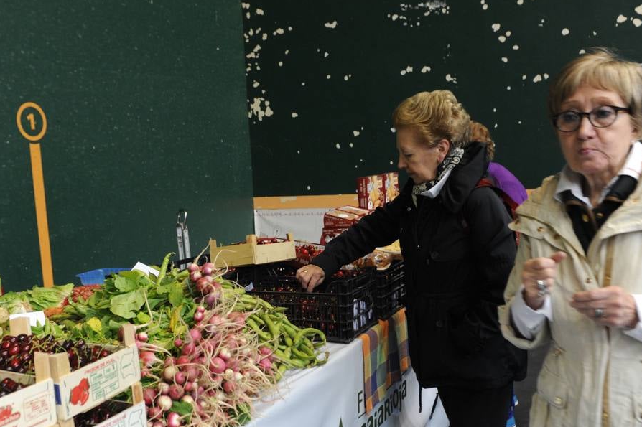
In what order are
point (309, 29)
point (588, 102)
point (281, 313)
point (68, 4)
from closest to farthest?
point (588, 102) < point (281, 313) < point (68, 4) < point (309, 29)

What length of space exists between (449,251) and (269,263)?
2.94ft

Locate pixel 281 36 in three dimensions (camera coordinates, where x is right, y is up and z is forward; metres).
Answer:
(-0.44, 1.94, 7.00)

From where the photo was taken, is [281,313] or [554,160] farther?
[554,160]

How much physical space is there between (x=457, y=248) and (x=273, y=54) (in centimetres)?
523

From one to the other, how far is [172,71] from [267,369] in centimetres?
442

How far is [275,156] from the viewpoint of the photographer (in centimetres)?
716

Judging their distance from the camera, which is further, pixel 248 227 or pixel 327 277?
pixel 248 227

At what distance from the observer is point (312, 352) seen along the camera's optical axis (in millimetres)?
2227

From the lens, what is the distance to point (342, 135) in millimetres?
6844

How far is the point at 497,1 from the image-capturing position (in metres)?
6.20

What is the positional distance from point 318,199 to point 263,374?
5.18 metres

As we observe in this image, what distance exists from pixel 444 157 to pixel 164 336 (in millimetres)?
1178

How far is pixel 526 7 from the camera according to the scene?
6.12 metres

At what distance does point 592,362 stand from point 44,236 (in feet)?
12.8

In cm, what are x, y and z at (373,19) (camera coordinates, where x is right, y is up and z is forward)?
(54, 200, 662)

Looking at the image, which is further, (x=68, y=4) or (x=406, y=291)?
(x=68, y=4)

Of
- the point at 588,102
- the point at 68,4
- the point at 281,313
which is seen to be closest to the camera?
the point at 588,102

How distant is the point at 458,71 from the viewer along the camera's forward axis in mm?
6362

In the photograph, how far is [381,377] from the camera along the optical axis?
273 centimetres

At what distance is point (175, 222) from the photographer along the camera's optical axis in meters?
5.84

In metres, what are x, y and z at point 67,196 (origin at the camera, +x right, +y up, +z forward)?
(-1.87, 0.12, 4.58)

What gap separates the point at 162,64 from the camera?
223 inches
